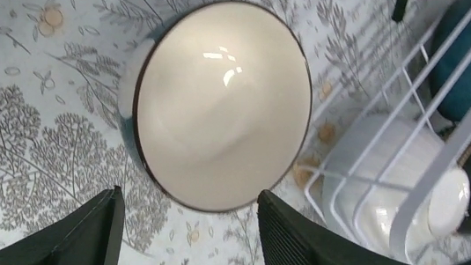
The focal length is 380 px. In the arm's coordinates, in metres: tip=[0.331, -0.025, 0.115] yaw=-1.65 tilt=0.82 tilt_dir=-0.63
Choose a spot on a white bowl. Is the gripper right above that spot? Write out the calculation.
White bowl: at (439, 217)
Spot straight below the gripper: (108, 146)
Error right in the picture ≈ 0.210 m
Error up in the picture ≈ -0.055 m
Picture right, in the arm's axes = (cos(yaw), sin(yaw)) = (cos(-1.65), sin(-1.65)) = (-0.079, -0.997)
Picture up, in the arm's axes = (-sin(yaw), cos(yaw)) = (0.997, -0.079)
Move = error right × picture right + error up × picture up = 0.210 × (-0.079, -0.997) + (-0.055) × (0.997, -0.079) = (-0.071, -0.205) m
Goal = tip + move = (0.331, -0.025) + (-0.071, -0.205) = (0.260, -0.230) m
Distance to move = √((-0.071)² + (-0.205)²) = 0.217 m
Lined up (within 0.02 m)? 0.217 ≥ 0.02, so no
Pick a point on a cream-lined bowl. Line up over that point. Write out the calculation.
Cream-lined bowl: at (216, 80)
Spot straight below the gripper: (108, 146)
Error right in the picture ≈ 0.065 m
Error up in the picture ≈ 0.041 m
Picture right, in the arm's axes = (cos(yaw), sin(yaw)) = (cos(-1.65), sin(-1.65)) = (-0.079, -0.997)
Picture up, in the arm's axes = (-sin(yaw), cos(yaw)) = (0.997, -0.079)
Move = error right × picture right + error up × picture up = 0.065 × (-0.079, -0.997) + 0.041 × (0.997, -0.079) = (0.036, -0.068) m
Goal = tip + move = (0.331, -0.025) + (0.036, -0.068) = (0.367, -0.093) m
Distance to move = √(0.036² + (-0.068)²) = 0.077 m
Already lined up (within 0.02 m)? 0.077 ≥ 0.02, so no
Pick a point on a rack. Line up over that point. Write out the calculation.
Rack: at (467, 128)
Spot straight below the gripper: (108, 146)
Error right in the picture ≈ 0.182 m
Error up in the picture ≈ 0.014 m
Picture right, in the arm's axes = (cos(yaw), sin(yaw)) = (cos(-1.65), sin(-1.65)) = (-0.079, -0.997)
Picture up, in the arm's axes = (-sin(yaw), cos(yaw)) = (0.997, -0.079)
Move = error right × picture right + error up × picture up = 0.182 × (-0.079, -0.997) + 0.014 × (0.997, -0.079) = (0.000, -0.183) m
Goal = tip + move = (0.331, -0.025) + (0.000, -0.183) = (0.331, -0.208) m
Distance to move = √(0.000² + (-0.183)²) = 0.183 m
Already lined up (within 0.02 m)? 0.183 ≥ 0.02, so no
